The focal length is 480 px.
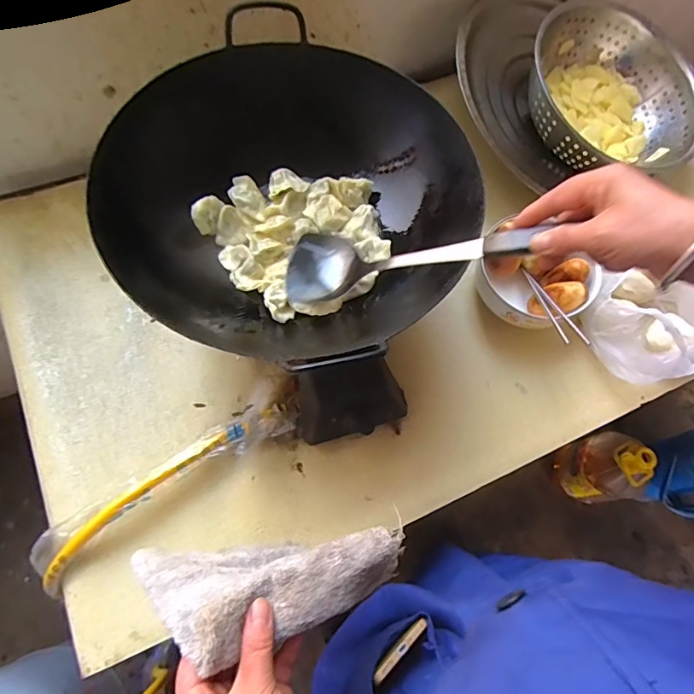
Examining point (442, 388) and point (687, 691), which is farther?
point (442, 388)

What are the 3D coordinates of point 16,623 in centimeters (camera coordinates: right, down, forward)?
(-80.2, 67.1, 117.7)

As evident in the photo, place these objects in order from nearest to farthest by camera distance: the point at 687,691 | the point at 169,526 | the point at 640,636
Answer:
the point at 687,691
the point at 640,636
the point at 169,526

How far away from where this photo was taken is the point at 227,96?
0.628 m

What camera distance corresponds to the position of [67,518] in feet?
1.991

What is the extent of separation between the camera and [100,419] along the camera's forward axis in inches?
25.75

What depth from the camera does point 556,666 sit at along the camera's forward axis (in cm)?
22.8

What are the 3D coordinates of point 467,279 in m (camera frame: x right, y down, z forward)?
(0.185, -0.103, 0.727)

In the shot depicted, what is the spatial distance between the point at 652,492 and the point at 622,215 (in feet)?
3.661

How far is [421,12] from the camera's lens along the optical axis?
801mm

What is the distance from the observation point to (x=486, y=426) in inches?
26.72

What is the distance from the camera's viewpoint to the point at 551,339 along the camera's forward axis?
0.713m

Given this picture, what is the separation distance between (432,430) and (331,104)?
0.472 m

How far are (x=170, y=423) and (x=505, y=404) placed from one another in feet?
1.555

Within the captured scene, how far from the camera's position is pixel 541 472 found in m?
1.330

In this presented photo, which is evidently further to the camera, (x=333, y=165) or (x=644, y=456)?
(x=644, y=456)

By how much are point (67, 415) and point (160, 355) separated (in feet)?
0.464

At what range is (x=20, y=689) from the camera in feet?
2.467

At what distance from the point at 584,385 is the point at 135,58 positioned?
0.813m

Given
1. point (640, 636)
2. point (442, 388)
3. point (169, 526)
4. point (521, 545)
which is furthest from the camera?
point (521, 545)

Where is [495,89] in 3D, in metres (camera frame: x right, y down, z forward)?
(0.248, -0.431, 0.787)

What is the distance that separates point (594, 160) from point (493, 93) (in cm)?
19.8

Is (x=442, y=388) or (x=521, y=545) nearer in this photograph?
(x=442, y=388)
